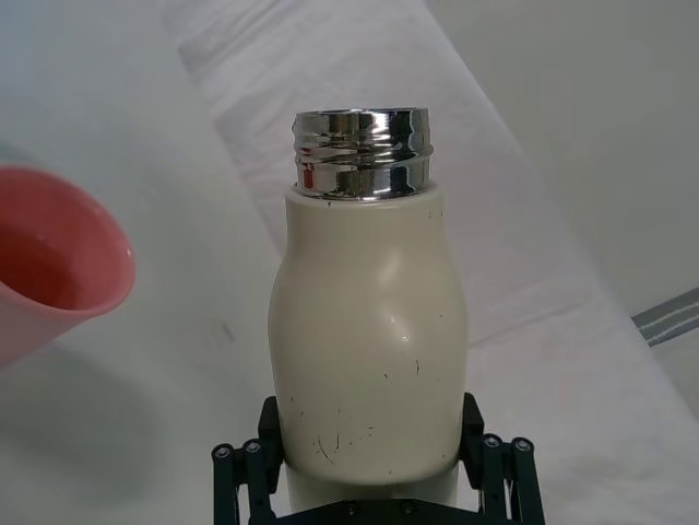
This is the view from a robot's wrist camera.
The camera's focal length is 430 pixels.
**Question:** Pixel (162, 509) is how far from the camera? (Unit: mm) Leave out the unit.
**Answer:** 232

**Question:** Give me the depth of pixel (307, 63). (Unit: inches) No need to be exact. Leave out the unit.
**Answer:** 23

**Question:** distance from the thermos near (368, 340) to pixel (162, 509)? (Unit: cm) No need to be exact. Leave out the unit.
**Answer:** 19

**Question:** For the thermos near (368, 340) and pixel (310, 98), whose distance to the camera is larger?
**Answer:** pixel (310, 98)

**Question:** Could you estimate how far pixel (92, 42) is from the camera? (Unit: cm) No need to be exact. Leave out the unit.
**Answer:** 42

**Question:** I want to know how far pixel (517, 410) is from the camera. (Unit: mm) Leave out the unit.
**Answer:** 492

